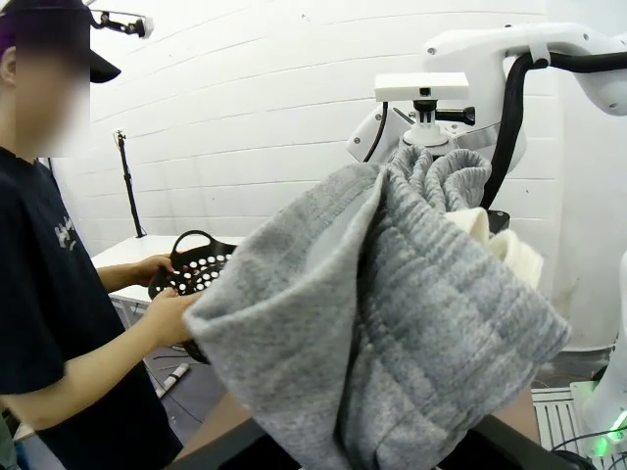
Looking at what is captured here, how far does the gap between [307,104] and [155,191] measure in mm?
1159

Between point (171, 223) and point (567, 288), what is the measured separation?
2.367 metres

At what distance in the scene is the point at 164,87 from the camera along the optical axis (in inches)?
73.00

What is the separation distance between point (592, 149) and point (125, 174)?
227.7 centimetres

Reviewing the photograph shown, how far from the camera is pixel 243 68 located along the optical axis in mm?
1673

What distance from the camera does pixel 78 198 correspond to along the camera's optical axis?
8.028ft

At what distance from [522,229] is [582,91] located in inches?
29.31

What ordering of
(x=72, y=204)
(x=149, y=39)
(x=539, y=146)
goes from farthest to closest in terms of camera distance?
1. (x=72, y=204)
2. (x=149, y=39)
3. (x=539, y=146)

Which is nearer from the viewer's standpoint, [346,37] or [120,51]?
[346,37]

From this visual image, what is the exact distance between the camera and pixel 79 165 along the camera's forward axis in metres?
2.317

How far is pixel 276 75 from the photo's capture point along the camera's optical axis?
64.43 inches

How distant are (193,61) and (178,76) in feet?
0.451

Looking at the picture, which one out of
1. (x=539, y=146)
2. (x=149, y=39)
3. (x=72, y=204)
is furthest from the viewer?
(x=72, y=204)

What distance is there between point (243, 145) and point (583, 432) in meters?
1.859

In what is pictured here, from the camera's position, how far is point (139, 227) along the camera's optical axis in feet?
5.479

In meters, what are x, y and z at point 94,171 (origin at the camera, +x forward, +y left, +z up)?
(2.277, 1.627, 0.510)

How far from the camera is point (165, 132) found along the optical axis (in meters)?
1.958

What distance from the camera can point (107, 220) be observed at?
240.4cm

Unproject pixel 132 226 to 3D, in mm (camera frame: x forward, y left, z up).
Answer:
(2321, 1285, 96)

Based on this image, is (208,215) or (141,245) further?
(208,215)

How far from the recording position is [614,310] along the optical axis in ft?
4.720

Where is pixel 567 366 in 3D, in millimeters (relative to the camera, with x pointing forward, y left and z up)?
(1533, -1433, -711)

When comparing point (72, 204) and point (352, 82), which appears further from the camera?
point (72, 204)
